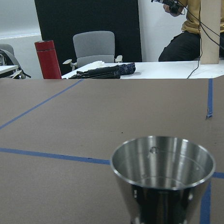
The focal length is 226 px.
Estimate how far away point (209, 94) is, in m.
0.525
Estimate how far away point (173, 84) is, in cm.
60.9
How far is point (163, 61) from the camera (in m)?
1.376
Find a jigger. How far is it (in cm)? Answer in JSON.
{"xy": [162, 177], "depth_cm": 22.7}
